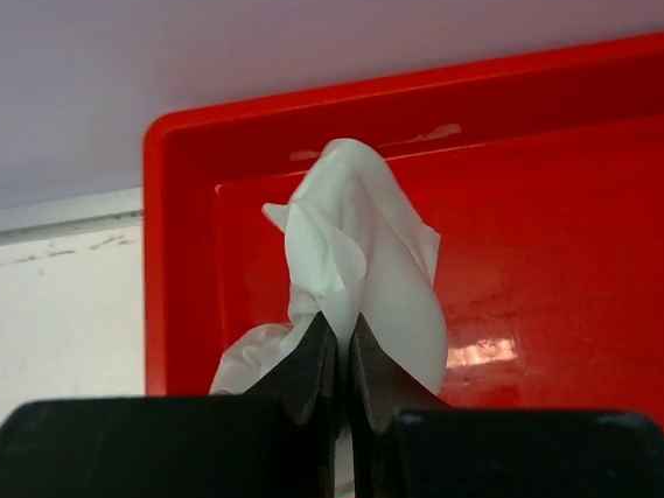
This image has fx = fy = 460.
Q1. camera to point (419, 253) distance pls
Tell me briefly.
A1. It's about 18.3 cm away.

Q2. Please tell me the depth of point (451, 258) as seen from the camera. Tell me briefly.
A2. Point (451, 258) sits about 31.5 cm away.

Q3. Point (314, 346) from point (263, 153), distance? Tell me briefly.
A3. They're about 22.8 cm apart.

